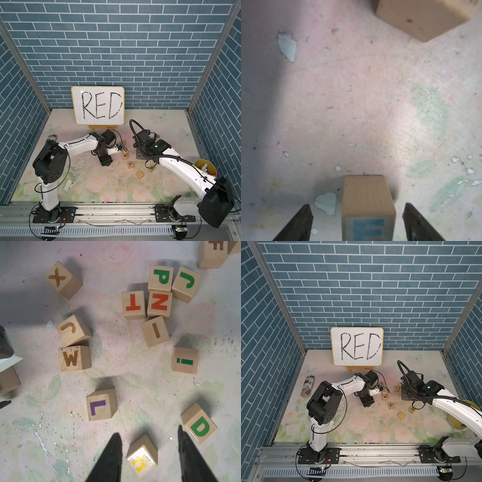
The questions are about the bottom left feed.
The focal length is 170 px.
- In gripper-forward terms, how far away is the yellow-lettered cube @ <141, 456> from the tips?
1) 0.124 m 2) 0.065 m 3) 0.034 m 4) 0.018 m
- 2
